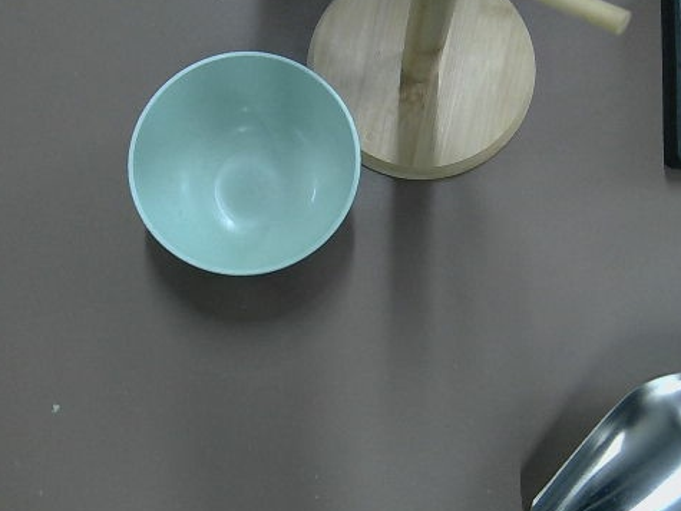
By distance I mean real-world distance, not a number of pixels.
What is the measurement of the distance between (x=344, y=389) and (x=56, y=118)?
26.6 cm

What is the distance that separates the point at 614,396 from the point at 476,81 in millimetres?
219

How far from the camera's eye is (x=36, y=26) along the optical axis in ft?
1.518

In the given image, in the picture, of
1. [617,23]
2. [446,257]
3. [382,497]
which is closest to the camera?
[617,23]

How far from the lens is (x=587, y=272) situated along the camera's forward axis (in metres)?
0.427

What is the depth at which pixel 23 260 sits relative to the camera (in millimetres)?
432

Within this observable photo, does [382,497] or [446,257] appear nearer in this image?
[382,497]

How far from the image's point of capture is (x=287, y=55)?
45.7 centimetres

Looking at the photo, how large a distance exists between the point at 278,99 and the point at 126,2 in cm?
14.6

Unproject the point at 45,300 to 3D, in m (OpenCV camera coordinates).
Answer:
(-0.192, 0.029, 0.427)

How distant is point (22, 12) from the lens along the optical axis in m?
0.465

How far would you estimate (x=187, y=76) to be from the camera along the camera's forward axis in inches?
15.58

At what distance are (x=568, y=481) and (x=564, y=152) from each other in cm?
20.8

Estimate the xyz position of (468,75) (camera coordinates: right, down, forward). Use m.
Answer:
(0.084, -0.118, 0.440)

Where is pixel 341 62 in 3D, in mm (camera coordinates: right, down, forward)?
(1, -128, 444)

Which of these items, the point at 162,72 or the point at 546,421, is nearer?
the point at 546,421

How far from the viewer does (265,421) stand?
41.1 cm

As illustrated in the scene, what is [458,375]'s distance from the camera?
16.35 inches

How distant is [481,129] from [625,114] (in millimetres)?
100

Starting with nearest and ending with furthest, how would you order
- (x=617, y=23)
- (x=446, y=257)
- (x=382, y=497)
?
1. (x=617, y=23)
2. (x=382, y=497)
3. (x=446, y=257)

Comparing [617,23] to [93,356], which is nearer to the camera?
[617,23]

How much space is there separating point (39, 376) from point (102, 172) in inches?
5.47

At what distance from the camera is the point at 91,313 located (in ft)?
1.395
